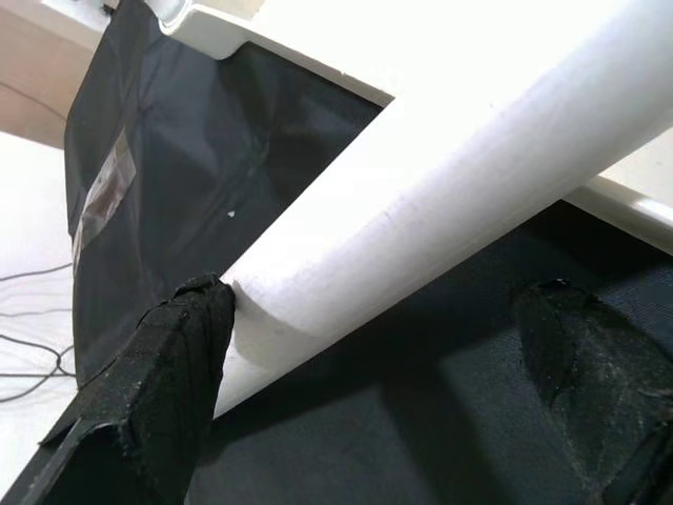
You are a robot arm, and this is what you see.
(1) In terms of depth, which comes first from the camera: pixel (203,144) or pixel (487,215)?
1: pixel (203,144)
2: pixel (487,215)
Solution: 2
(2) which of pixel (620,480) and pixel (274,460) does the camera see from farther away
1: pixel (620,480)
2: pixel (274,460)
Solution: 2
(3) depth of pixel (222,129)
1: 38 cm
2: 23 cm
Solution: 2
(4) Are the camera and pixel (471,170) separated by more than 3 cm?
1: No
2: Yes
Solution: 2
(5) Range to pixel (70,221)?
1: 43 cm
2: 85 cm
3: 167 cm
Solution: 1
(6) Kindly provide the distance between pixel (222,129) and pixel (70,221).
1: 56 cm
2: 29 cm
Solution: 2
